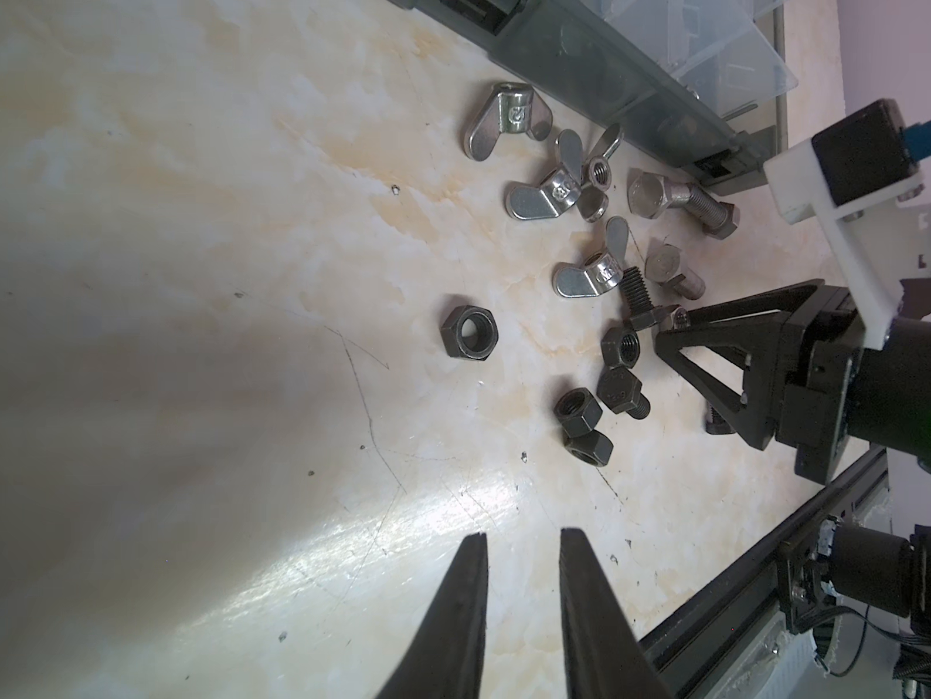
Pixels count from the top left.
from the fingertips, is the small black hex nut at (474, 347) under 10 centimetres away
yes
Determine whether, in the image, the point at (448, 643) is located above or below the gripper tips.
below
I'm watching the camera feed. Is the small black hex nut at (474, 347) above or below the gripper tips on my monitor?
above
